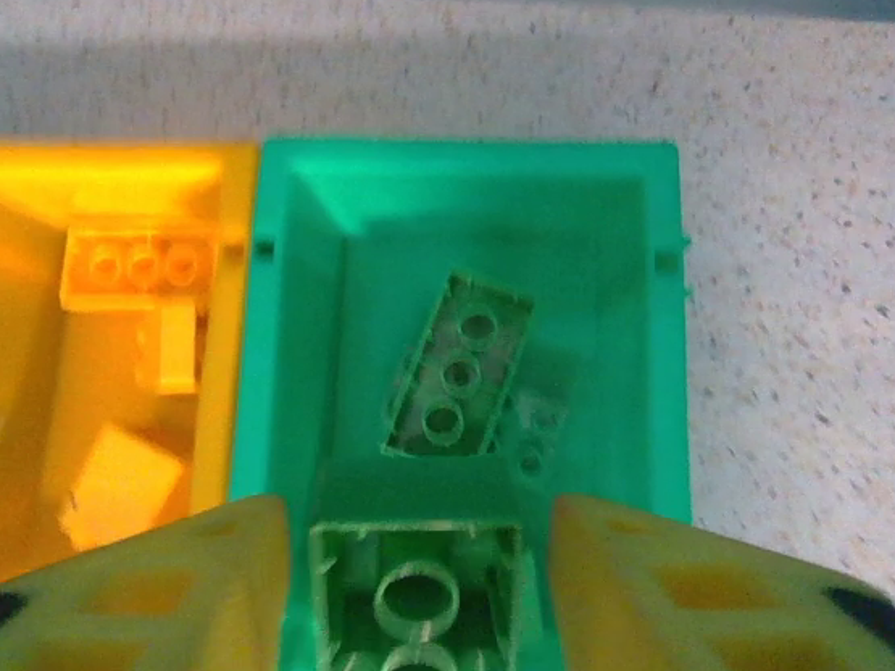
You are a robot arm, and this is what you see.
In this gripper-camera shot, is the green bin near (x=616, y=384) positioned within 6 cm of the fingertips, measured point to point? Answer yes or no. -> no
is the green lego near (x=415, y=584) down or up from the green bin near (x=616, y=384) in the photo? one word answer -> down
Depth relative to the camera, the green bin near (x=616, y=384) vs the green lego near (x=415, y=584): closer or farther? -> farther
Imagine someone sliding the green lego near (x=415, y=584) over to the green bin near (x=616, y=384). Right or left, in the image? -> right
